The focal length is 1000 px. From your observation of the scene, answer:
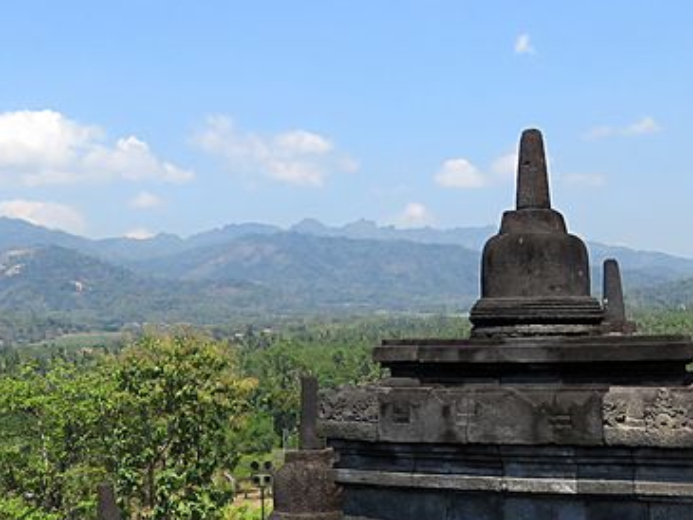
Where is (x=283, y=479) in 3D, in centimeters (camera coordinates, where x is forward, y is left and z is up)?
(726, 46, -158)

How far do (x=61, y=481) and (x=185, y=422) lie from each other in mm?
4306

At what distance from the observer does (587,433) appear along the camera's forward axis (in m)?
5.21

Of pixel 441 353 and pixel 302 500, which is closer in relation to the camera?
pixel 441 353

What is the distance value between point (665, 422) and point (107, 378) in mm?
29541

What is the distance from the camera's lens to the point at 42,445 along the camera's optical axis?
105 ft

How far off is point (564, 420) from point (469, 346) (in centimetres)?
77

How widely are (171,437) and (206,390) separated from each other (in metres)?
1.82

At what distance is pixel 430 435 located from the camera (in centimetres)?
554

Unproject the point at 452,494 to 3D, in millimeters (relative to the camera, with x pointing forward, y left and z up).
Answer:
(5602, -574, -1286)

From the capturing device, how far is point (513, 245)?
6369 mm

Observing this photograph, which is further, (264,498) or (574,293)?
(264,498)

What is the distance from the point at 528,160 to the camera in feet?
21.6

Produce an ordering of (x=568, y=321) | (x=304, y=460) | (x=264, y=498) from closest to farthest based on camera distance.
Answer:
(x=568, y=321), (x=304, y=460), (x=264, y=498)

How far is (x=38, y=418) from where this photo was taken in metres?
32.8

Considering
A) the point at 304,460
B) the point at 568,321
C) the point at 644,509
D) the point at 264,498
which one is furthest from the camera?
the point at 264,498

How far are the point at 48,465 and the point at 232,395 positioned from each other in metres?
6.99

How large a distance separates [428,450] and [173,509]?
2550 centimetres

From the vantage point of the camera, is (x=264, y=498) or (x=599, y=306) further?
(x=264, y=498)

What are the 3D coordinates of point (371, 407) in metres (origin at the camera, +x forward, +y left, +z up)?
(5.69, -0.13, -0.83)

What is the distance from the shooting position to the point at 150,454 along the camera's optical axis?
31.4 m

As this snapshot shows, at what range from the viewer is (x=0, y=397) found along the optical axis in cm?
3215

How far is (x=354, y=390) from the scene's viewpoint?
579cm
